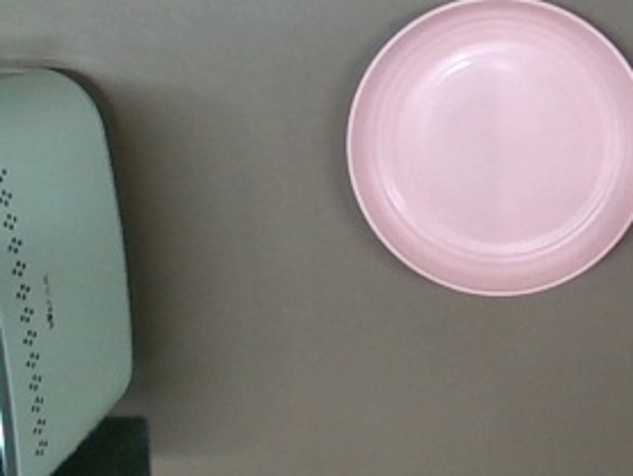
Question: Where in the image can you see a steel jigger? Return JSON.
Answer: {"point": null}

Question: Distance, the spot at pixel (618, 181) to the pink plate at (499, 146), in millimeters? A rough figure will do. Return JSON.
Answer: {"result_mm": 82}

